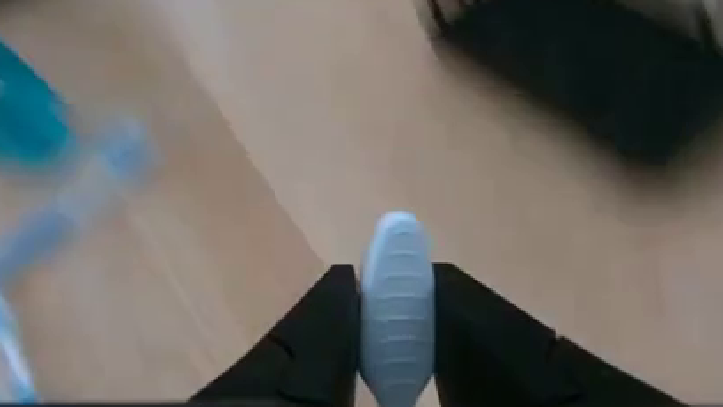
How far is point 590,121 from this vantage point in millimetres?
284

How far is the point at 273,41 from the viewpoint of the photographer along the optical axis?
407 millimetres

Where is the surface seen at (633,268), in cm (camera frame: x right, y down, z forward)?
(11.3, 2.7, 24.4)

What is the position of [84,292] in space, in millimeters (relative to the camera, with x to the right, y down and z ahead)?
(-155, 50, 312)

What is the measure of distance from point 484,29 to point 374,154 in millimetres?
105

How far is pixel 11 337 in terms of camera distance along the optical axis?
0.306 m

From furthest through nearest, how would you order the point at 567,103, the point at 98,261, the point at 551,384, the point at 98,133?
the point at 98,133 > the point at 98,261 > the point at 567,103 > the point at 551,384

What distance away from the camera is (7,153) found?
0.351 m

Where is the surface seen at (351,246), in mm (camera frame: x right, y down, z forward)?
(-5, 22, 287)

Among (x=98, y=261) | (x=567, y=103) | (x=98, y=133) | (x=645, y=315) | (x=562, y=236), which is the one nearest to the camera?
(x=645, y=315)

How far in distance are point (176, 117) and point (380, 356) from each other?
33.1 centimetres

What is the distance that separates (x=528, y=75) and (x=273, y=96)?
0.159 meters

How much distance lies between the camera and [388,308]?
94mm

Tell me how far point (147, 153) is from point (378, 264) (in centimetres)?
31.1

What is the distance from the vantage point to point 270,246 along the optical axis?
0.985 ft

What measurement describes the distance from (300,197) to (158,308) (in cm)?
9.5

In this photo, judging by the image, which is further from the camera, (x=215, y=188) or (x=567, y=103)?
(x=215, y=188)

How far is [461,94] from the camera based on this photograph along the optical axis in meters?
0.329

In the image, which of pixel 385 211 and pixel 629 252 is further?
pixel 385 211

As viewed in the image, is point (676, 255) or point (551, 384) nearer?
point (551, 384)

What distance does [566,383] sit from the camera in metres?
0.064

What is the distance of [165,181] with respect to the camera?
34.9cm

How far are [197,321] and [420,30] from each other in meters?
0.227
